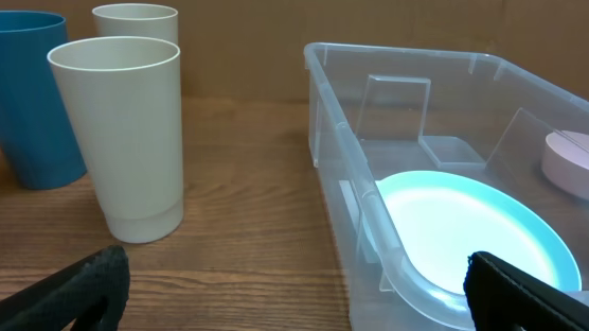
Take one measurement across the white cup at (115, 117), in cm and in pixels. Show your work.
True size ≈ 17.7 cm
Opposite edges: (113, 38), (119, 239)
Apparent size = √((119 − 113)² + (239 − 38)²) = 201 px
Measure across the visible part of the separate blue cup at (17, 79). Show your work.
True size ≈ 17.6 cm
Opposite edges: (8, 11), (32, 187)
Apparent size = √((32 − 8)² + (187 − 11)²) = 178 px
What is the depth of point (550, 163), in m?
0.40
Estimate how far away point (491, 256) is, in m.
0.09
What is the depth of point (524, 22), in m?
0.57
